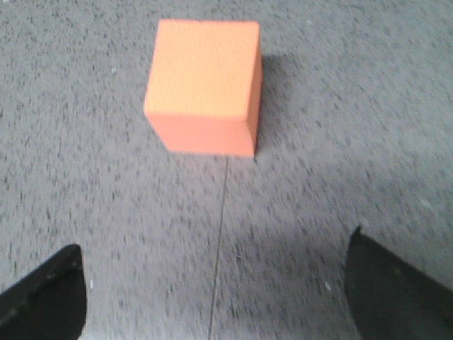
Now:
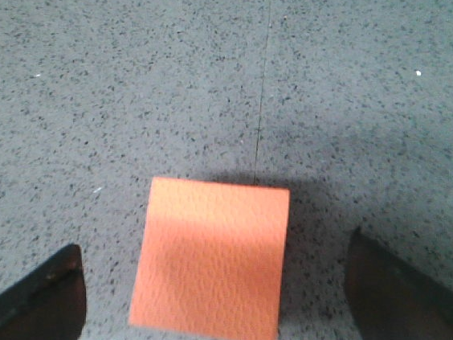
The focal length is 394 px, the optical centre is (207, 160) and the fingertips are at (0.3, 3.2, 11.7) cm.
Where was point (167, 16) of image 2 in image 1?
out of view
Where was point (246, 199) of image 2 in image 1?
[228, 31]
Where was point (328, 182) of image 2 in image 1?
[296, 56]
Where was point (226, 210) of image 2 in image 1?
[213, 38]
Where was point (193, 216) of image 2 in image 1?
[189, 43]
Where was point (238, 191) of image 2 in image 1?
[223, 26]
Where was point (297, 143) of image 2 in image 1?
[272, 29]
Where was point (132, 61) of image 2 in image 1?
out of view
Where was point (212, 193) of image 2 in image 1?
[203, 28]
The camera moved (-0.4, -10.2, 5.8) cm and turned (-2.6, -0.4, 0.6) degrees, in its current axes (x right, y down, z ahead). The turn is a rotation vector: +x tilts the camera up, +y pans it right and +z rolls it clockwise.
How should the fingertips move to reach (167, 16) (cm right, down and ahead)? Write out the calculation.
In image 1: out of view, so can't triangulate
Depth by eye ≈ 27.6 cm
Right of the camera = (x − centre x) × depth / focal length = (167 − 207) × 27.6 / 394 = -2.8 cm
Down from the camera = (y − centre y) × depth / focal length = (16 − 160) × 27.6 / 394 = -10.1 cm
From the fingertips = (right, down, depth) − fingertips = (-2.8, -10.1, 27.6) − (0.3, 3.2, 11.7) = (-3.1, -13.3, 15.9) cm
Between the fingers? no
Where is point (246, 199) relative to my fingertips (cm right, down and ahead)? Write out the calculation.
In image 1: (228, 31)
Lens distortion: small
Corrected for the turn = (228, 31) rotated by (2.6, 0.4, -0.6) degrees = (230, 11)
Disparity in y = 11 − 199 = -188 px
Pixels from centre = 11 − 160 = -149 px
Depth = (focal length × move down − pixels from centre × move ahead) / disparity = (394 × (-10.2) − (-149) × 5.8) / (-188) = (-4018.8 − (-864.2)) / (-188) = -3154.6 / (-188) = 16.8 cm
Right of the camera = (x − centre x) × depth / focal length = (246 − 207) × 16.8 / 394 = 1.7 cm
Down from the camera = (y − centre y) × depth / focal length = (199 − 160) × 16.8 / 394 = 1.7 cm
From the fingertips = (right, down, depth) − fingertips = (1.7, 1.7, 16.8) − (0.3, 3.2, 11.7) = (1.4, -1.5, 5.1) cm
Between the fingers? no
